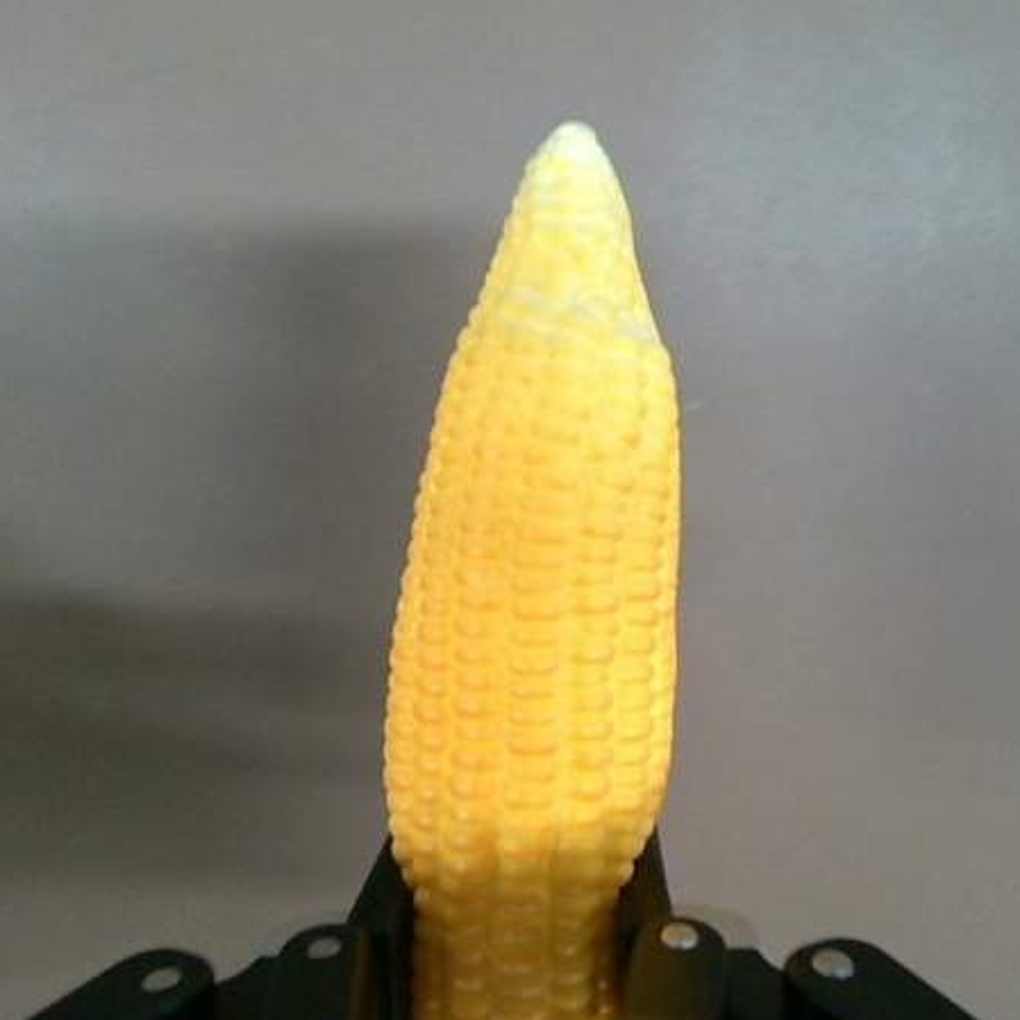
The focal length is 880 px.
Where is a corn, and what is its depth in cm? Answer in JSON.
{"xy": [534, 653], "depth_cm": 12.8}
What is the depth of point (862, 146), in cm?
29.1
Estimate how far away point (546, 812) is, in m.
0.129
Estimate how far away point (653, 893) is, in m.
0.132
